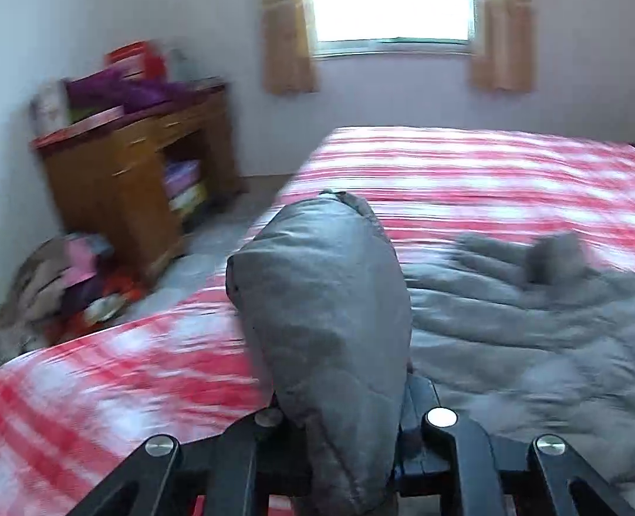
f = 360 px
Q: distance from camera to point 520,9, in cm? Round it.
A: 145 cm.
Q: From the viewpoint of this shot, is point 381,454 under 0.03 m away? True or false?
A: False.
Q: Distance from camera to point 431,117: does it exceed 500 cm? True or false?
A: False.
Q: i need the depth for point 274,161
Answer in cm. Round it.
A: 240 cm.
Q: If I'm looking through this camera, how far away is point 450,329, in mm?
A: 356 mm.
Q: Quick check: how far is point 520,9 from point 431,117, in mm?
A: 906 mm.
